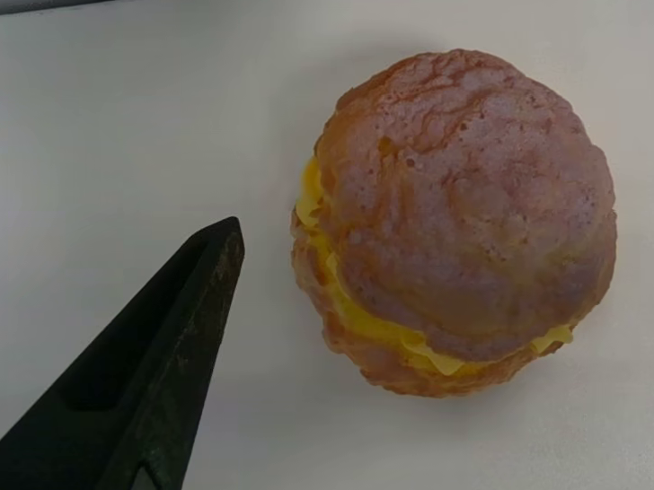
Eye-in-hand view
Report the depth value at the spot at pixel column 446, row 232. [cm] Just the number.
10.4
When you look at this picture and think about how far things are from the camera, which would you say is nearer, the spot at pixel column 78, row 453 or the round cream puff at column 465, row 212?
spot at pixel column 78, row 453
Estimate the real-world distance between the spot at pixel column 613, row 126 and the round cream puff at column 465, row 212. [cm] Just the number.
8.0
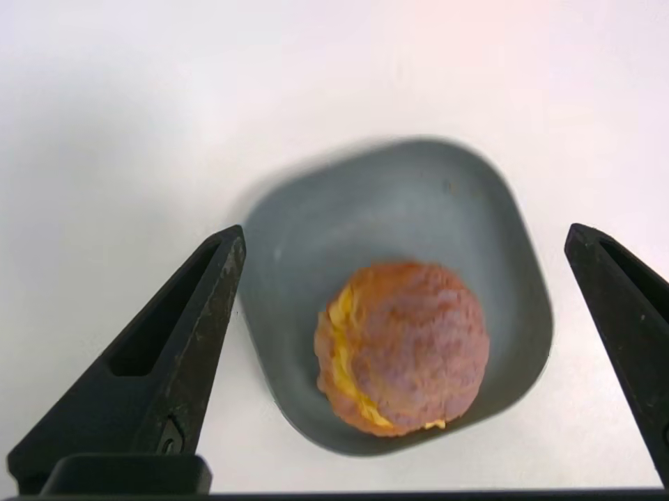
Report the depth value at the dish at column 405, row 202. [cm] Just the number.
22.8
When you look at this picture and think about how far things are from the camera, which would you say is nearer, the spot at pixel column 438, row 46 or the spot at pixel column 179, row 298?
spot at pixel column 179, row 298
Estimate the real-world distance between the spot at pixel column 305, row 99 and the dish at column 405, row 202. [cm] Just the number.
7.6
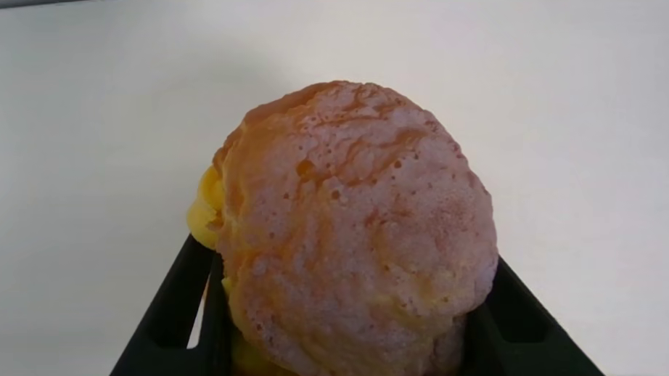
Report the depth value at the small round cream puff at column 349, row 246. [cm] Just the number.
8.7
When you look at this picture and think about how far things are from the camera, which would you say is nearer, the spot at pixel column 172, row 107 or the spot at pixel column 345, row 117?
spot at pixel column 345, row 117
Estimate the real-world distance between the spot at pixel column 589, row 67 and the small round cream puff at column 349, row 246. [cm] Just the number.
17.1
